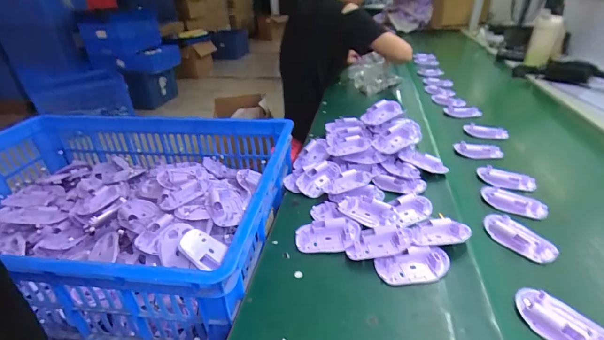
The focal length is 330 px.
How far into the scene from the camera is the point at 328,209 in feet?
1.843

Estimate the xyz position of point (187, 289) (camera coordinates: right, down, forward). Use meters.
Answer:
(-0.133, 0.138, 0.378)

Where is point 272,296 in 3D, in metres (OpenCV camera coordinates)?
(-0.039, 0.165, 0.425)

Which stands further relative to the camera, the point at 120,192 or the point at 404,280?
the point at 120,192

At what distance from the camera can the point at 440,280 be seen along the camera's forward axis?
42.2 centimetres

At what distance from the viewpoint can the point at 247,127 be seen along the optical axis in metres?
0.725

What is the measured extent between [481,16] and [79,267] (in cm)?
190.8

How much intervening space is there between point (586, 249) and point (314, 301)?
0.397 m

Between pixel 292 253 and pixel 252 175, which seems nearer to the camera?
pixel 292 253

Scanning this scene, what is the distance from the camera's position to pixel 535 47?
110.2cm

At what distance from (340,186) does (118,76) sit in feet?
7.556

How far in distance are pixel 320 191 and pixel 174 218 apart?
10.10 inches

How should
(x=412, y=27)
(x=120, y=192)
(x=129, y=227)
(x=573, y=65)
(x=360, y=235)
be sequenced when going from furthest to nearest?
(x=412, y=27) > (x=573, y=65) > (x=120, y=192) > (x=129, y=227) > (x=360, y=235)

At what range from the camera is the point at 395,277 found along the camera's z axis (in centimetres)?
43.0

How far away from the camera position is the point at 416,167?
2.026 ft

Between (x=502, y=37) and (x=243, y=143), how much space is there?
138.4cm

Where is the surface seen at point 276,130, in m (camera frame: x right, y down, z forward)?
(-0.058, -0.088, 0.734)

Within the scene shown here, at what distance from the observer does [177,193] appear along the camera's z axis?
59.5 centimetres

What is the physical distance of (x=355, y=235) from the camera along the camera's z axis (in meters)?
0.482

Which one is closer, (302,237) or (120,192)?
(302,237)

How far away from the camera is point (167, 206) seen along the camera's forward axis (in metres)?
0.566

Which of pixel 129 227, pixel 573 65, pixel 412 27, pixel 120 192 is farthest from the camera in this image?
pixel 412 27

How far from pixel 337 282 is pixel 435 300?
0.121 meters
